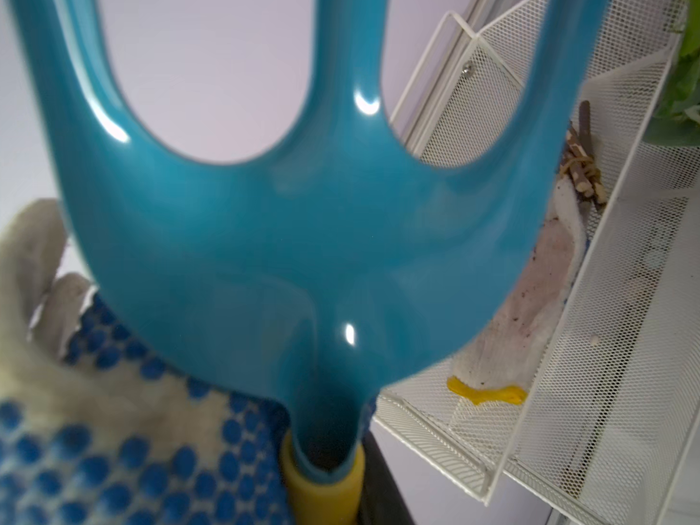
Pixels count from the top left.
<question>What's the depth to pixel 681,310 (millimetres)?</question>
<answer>The depth is 445 millimetres.</answer>
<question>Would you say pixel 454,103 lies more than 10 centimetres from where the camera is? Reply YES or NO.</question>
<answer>YES</answer>
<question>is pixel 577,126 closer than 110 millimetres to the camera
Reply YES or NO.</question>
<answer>NO</answer>
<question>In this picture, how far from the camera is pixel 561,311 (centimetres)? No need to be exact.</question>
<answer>It's about 22 centimetres away.</answer>
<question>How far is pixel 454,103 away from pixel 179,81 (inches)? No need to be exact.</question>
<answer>About 10 inches.</answer>
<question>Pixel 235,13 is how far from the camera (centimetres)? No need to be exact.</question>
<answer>Somewhere near 25 centimetres.</answer>
